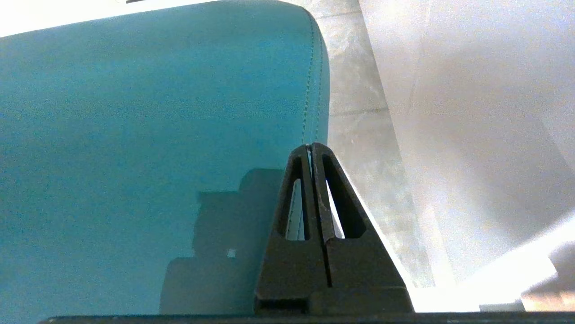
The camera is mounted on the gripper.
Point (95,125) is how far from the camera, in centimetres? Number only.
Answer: 23.5
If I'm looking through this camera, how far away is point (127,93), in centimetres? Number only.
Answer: 24.8
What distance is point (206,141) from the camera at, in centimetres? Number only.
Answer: 20.1
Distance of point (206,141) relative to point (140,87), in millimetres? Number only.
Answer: 98
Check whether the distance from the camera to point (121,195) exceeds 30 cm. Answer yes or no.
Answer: No
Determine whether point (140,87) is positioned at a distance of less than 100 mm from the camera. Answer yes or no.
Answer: No
